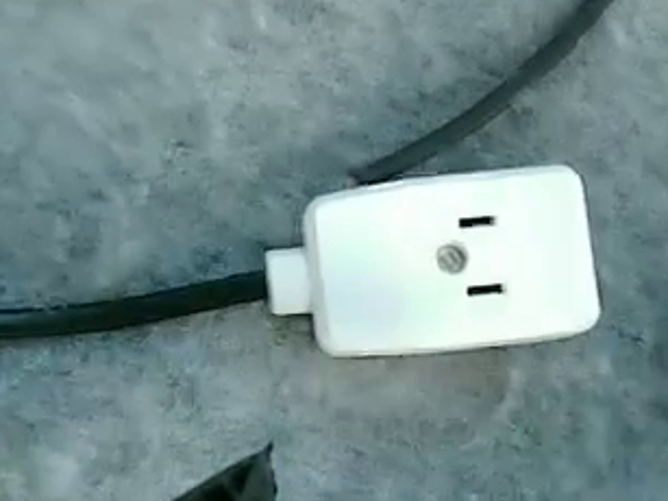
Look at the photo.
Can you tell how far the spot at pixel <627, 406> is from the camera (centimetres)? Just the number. 19.7
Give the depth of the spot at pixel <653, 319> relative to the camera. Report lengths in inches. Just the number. 8.0
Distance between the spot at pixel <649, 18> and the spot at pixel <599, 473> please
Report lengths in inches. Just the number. 4.0
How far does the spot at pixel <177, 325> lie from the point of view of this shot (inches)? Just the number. 8.0
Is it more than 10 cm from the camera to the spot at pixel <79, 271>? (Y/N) Y
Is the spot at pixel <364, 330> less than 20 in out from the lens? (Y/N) Y
